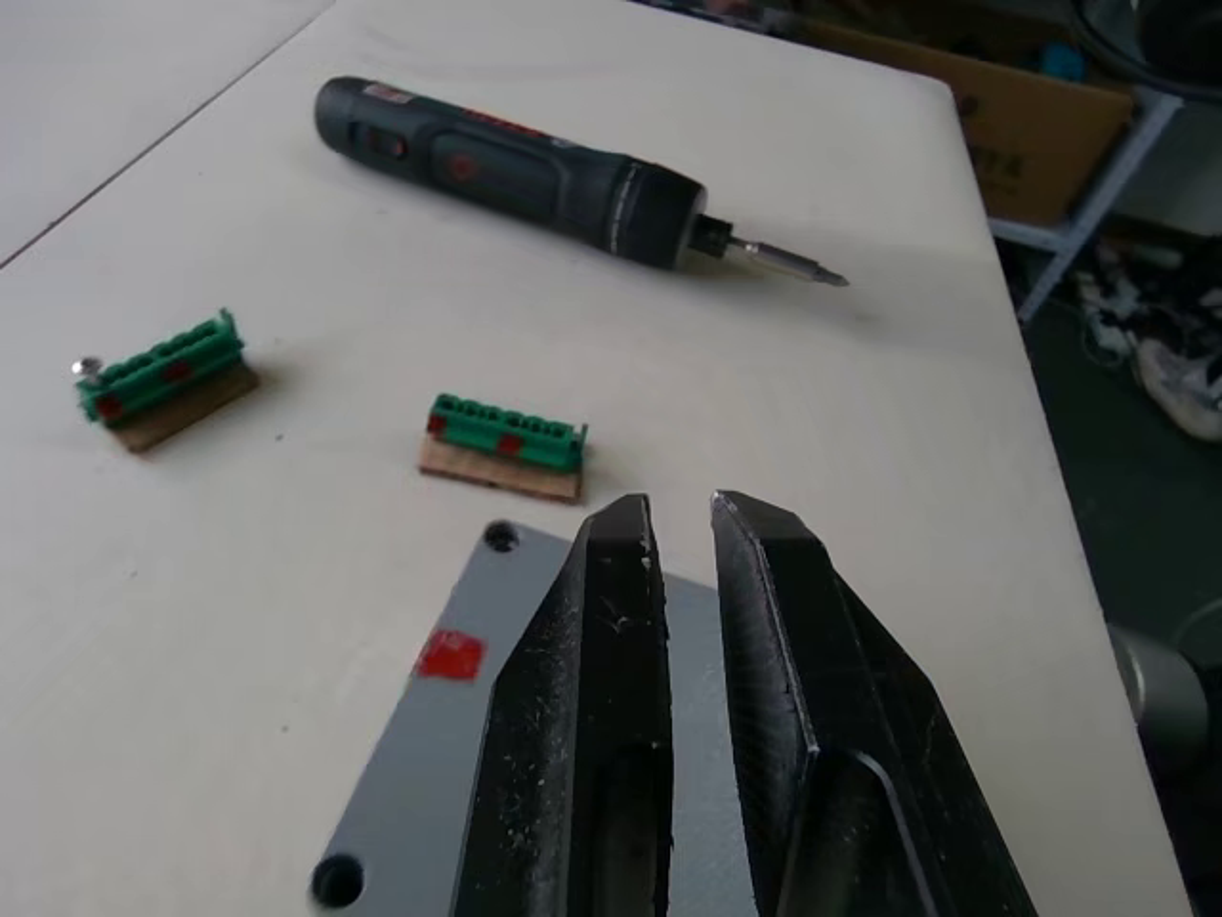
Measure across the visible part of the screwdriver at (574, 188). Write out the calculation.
Physical span ≈ 23.3 cm
Edges: (315, 102), (844, 279)
Span in the image = √((844 - 315)² + (279 - 102)²) = 558 px
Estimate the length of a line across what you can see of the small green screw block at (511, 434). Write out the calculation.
Physical span ≈ 4.8 cm
Edges: (430, 416), (583, 450)
Span in the image = √((583 - 430)² + (450 - 416)²) = 157 px
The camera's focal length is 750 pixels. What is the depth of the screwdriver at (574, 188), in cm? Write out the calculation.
Depth = focal length · physical span / span in the image = 750 · 23.3 / 558 = 31.3 cm
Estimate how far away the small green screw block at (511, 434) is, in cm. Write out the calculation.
Depth = focal length · physical span / span in the image = 750 · 4.8 / 157 = 22.9 cm
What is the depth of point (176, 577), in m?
0.198
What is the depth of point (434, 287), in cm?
28.9
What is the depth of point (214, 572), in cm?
20.1
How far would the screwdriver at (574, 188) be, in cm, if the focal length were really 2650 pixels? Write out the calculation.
Depth = focal length · physical span / span in the image = 2650 · 23.3 / 558 = 110.7 cm
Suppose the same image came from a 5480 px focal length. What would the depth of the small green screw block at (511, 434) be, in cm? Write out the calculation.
Depth = focal length · physical span / span in the image = 5480 · 4.8 / 157 = 167.5 cm
